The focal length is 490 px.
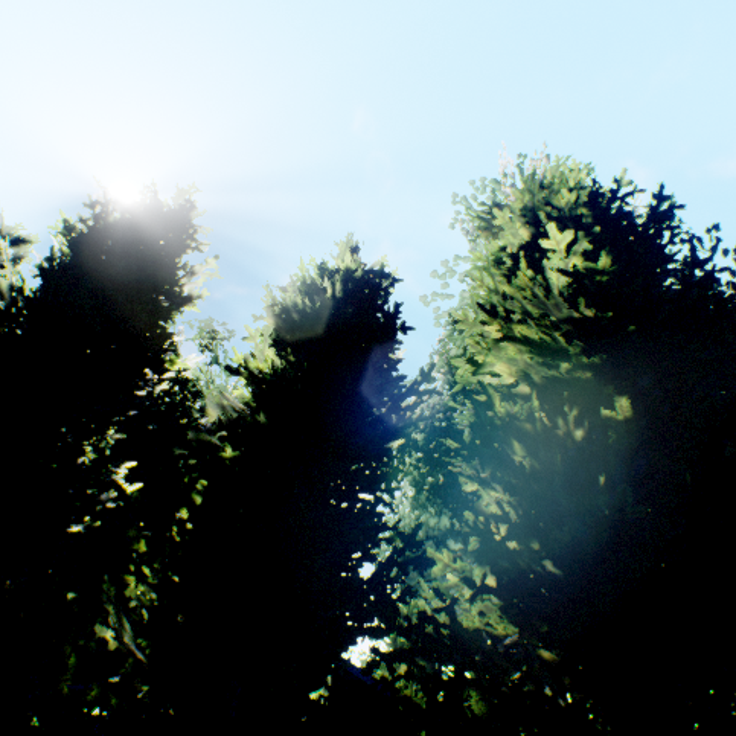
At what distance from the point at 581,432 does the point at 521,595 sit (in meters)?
2.47

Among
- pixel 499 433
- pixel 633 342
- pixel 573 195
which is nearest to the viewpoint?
pixel 633 342

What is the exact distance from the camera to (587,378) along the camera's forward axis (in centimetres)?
716

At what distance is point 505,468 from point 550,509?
82 cm

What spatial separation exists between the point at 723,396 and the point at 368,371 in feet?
18.4

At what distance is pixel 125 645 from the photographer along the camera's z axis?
5.74m

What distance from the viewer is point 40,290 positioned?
9623mm

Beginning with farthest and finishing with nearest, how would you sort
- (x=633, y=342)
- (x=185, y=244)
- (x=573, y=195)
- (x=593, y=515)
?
(x=185, y=244), (x=573, y=195), (x=633, y=342), (x=593, y=515)

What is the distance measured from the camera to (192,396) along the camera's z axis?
28.9 m

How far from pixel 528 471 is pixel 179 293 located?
8.96 m

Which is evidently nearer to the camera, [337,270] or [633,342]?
[633,342]

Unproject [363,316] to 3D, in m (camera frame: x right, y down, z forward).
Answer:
(-0.10, -1.04, 9.55)

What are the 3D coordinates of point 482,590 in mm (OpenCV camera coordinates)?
(1413, 2751, 6337)

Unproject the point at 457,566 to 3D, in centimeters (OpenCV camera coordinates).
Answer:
(151, 333, 857)

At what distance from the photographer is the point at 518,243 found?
35.6 ft

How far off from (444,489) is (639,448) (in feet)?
47.0

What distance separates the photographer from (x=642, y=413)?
20.7 feet

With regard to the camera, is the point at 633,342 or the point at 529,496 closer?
the point at 529,496

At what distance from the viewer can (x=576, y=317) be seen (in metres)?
8.23

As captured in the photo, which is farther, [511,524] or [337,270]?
[337,270]

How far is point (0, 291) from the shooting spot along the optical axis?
338 inches

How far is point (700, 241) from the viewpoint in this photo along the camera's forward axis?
2231cm

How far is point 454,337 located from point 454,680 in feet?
44.7
